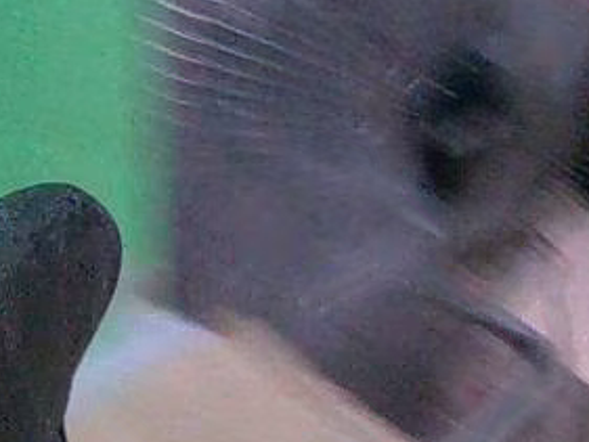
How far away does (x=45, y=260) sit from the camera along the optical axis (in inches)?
3.23

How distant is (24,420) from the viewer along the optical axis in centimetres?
7.8

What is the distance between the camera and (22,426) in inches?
3.05

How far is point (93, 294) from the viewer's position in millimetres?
96

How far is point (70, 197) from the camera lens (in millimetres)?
92

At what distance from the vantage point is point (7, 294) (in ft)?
0.25

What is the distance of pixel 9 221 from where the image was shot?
8.2cm

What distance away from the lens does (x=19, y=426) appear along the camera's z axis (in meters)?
0.08
